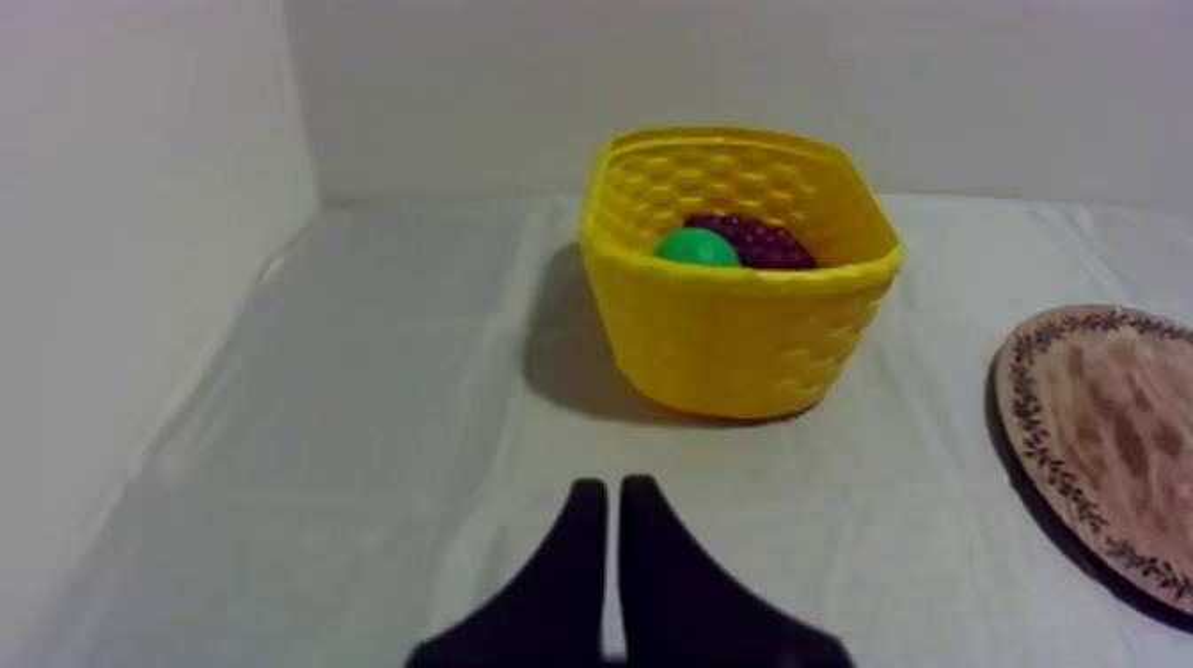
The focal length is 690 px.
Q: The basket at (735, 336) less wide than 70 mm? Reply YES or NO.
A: NO
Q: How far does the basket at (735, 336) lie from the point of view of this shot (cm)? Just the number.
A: 36.3
